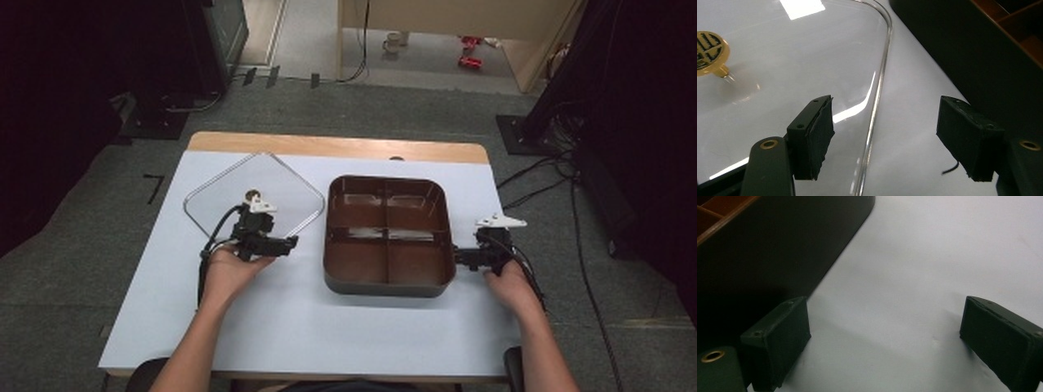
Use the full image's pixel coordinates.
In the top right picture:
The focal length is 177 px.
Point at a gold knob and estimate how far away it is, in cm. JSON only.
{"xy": [709, 51], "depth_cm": 11.4}
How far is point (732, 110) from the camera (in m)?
0.14
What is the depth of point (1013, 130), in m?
0.13
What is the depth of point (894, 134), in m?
0.14
